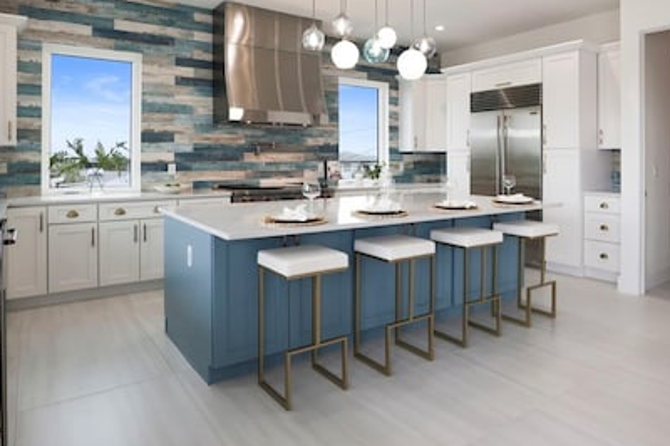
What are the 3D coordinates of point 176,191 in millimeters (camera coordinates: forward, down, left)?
(4982, -317, 1494)

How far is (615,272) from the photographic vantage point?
466cm

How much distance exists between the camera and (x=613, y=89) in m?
4.76

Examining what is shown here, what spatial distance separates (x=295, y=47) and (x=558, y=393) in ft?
14.1

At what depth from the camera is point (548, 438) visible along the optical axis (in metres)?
2.19

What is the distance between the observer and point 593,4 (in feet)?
15.7

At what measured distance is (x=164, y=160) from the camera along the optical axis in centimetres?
523

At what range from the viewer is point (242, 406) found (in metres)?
2.61

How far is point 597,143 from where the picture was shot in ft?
16.3

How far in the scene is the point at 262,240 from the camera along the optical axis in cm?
294

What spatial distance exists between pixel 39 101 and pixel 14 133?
503 millimetres

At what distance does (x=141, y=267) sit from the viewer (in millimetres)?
4702

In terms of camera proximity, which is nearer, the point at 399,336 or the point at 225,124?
the point at 399,336

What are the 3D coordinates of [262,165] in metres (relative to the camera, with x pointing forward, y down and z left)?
(5.78, -0.67, 0.81)

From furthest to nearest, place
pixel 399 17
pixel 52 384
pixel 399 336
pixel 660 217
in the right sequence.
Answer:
pixel 399 17
pixel 660 217
pixel 399 336
pixel 52 384

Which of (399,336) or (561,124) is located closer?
(399,336)

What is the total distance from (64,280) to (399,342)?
284 centimetres

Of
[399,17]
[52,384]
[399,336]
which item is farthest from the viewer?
[399,17]

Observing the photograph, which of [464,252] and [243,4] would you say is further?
[243,4]

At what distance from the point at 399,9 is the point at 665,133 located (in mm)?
2952

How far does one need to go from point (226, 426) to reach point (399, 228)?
1.65 meters

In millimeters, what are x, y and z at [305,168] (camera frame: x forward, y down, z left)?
(6090, -672, 334)

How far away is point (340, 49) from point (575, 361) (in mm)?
2518
